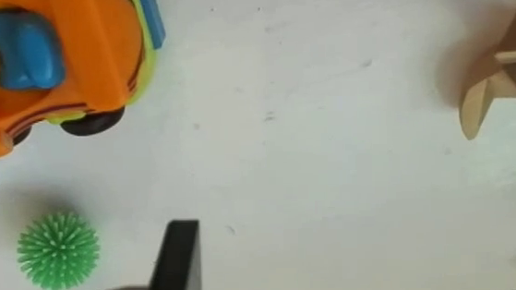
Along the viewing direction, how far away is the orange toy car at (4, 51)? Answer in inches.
About 10.0 inches.
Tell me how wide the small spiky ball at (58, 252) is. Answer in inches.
About 1.5 inches.
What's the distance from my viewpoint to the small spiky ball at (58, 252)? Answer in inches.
About 12.7 inches.
